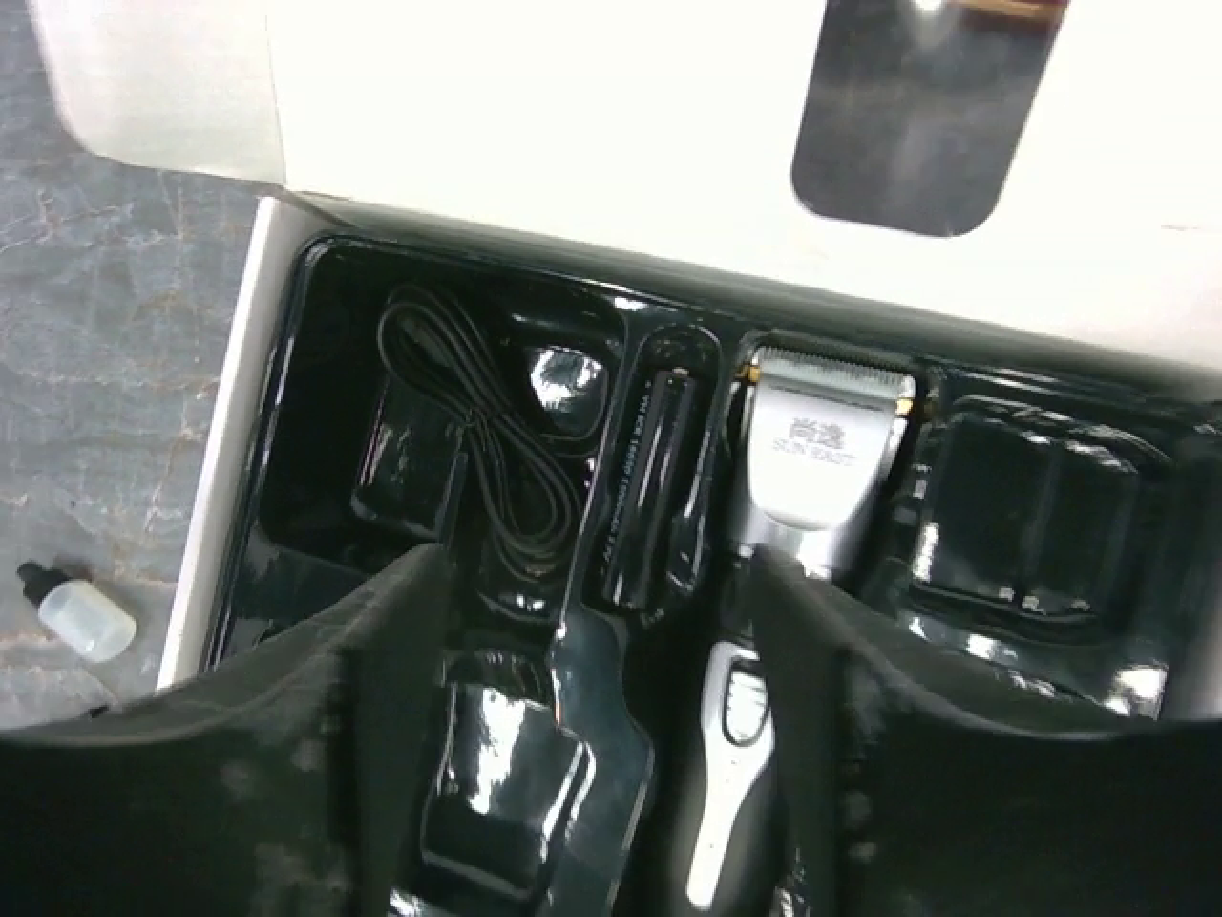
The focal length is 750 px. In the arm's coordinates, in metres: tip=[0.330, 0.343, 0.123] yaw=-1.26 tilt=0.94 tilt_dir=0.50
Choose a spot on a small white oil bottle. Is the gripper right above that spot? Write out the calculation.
Small white oil bottle: pixel (73, 610)
Spot straight below the gripper: (652, 546)
Gap right in the image: about -0.239 m
Gap up in the image: about -0.029 m
Image right, in the arm's axes = (cos(yaw), sin(yaw)) = (cos(-1.26), sin(-1.26)) = (0.306, -0.952)
Image up, in the arm's axes = (-sin(yaw), cos(yaw)) = (0.952, 0.306)
Move = gap right * image right + gap up * image up = -0.239 * (0.306, -0.952) + (-0.029) * (0.952, 0.306) = (-0.101, 0.219) m
Goal = tip + move = (0.330, 0.343) + (-0.101, 0.219) = (0.229, 0.562) m
Distance to move = sqrt((-0.101)^2 + 0.219^2) = 0.241 m
Lined up (within 0.02 m)? 0.241 >= 0.02, so no
